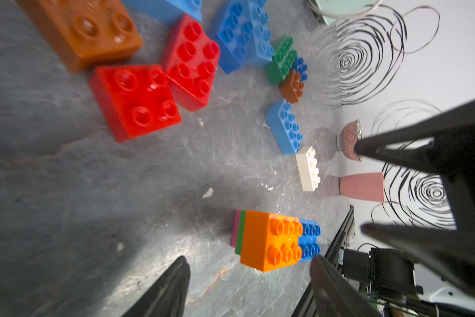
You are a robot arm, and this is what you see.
Question: Of the orange brick at pixel 269,242 and the blue brick at pixel 310,242, is the orange brick at pixel 269,242 the one that isn't nearer the camera?
Answer: No.

Question: To tap the blue brick at pixel 310,242 on the edge farthest from the gripper, which edge should the gripper aim for, left or right as seen by the camera?
Answer: Right.

Question: Suppose a cable pulls the blue brick at pixel 310,242 and the orange brick at pixel 269,242 toward the lens at the same speed. Does the orange brick at pixel 269,242 arrive first?
Answer: Yes.

